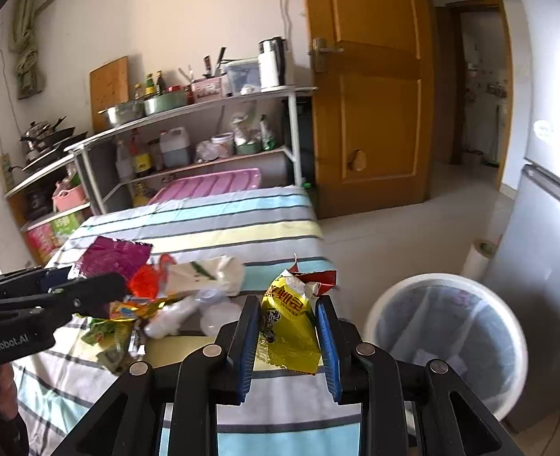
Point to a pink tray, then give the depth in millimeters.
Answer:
[207, 183], 1160 millimeters

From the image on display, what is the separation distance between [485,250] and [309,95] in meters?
1.066

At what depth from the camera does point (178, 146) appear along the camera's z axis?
121.3 centimetres

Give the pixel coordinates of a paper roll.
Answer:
(479, 256)

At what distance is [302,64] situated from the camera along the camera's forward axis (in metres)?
1.248

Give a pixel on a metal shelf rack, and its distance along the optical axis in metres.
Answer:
(192, 166), 1.272 metres

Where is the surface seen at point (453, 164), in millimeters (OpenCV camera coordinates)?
(1963, -755, 2243)

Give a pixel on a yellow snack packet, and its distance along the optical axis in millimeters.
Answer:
(287, 318), 107 millimeters

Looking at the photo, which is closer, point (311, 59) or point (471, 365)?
point (471, 365)

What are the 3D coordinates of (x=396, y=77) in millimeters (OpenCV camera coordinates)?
(616, -819, 1040)

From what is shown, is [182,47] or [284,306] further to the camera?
[182,47]

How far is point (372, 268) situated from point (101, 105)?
1.767 m

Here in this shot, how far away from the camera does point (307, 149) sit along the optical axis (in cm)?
125.7

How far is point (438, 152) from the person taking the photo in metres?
2.246

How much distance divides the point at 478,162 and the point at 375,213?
2.201 m

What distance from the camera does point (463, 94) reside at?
1.883 m

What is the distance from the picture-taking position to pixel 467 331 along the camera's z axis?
0.291 m

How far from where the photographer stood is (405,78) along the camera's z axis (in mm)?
1045

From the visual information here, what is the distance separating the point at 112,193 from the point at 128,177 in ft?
0.491

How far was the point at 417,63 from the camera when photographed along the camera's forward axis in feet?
3.275

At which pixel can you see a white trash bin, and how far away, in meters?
(447,334), 0.319 meters

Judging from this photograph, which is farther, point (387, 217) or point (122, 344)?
point (387, 217)

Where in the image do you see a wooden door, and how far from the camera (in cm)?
[367, 113], 113.4 cm
